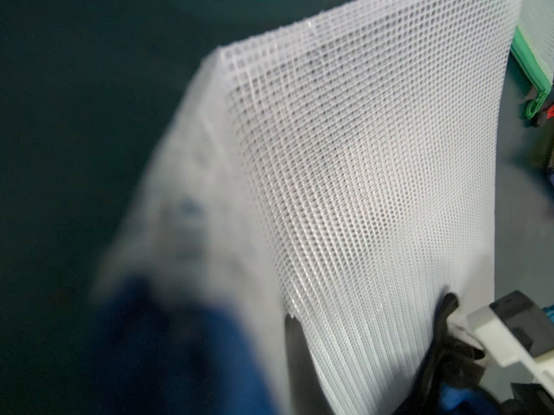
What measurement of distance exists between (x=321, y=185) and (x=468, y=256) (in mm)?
156

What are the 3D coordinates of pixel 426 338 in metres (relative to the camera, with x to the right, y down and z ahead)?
(0.110, 0.090, 0.166)

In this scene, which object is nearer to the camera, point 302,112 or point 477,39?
point 302,112

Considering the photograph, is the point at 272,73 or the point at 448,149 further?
the point at 448,149

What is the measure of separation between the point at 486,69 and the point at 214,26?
0.15 meters

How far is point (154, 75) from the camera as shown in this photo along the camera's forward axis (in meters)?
0.06

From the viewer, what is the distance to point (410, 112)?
3.91 inches

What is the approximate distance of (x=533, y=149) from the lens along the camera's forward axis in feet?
0.63

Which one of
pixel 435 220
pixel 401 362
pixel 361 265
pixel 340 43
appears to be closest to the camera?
pixel 340 43

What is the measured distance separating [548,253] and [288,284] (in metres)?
0.42

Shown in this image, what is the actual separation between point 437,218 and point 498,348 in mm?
115

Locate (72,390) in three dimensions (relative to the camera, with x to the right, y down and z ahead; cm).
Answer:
(-5.6, 4.7, 6.7)

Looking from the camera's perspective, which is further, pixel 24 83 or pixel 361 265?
pixel 361 265

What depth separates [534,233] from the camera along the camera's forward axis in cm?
24.5

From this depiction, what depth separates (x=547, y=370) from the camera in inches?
5.47

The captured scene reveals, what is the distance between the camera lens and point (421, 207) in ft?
0.39

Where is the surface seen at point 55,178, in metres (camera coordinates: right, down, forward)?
(-0.050, -0.006, 0.055)

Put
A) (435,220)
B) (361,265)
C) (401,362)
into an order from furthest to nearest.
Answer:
(401,362) > (435,220) > (361,265)

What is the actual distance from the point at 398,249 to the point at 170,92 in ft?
0.39

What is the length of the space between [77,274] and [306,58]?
3.33 inches

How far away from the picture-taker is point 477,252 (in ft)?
0.57

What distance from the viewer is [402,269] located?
0.13 meters

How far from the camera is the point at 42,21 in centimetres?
4.9
